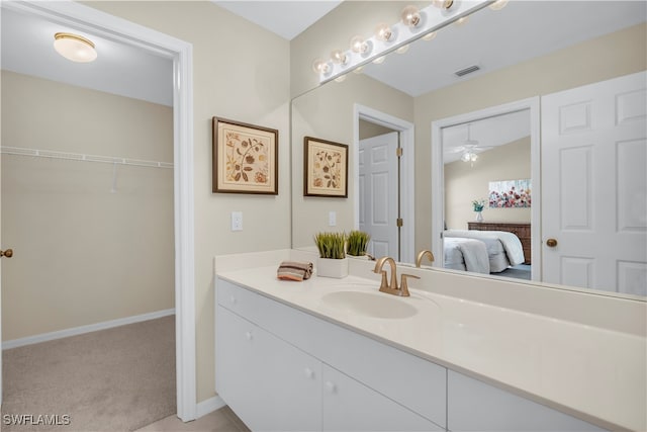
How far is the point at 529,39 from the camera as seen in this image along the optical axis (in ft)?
3.64

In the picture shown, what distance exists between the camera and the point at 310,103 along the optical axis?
2025 mm

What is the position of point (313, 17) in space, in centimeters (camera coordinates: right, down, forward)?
(-6, -123, 193)

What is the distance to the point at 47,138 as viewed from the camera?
9.06 feet

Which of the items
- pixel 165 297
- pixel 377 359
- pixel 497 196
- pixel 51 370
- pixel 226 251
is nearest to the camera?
pixel 377 359

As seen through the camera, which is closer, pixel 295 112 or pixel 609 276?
pixel 609 276

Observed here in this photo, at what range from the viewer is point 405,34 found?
149cm

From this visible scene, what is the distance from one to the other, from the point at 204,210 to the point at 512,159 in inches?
59.3

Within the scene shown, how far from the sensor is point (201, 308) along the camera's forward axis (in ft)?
5.87

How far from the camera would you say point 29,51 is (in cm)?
230

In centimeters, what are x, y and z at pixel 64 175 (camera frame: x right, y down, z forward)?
(-235, -37, 283)

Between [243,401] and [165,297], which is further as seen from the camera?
[165,297]

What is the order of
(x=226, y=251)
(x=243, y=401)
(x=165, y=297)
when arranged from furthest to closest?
1. (x=165, y=297)
2. (x=226, y=251)
3. (x=243, y=401)

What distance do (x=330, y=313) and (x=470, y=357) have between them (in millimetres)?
453

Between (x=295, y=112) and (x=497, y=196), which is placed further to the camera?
(x=295, y=112)

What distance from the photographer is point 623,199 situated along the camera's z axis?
899 millimetres

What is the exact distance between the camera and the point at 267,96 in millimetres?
2053

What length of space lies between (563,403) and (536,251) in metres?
0.65

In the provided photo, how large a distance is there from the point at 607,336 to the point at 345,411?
0.80 meters

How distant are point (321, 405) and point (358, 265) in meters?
0.77

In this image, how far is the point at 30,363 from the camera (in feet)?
7.66

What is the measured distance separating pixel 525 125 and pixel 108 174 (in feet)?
11.3

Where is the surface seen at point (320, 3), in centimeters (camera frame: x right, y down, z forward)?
(-1, -124, 182)
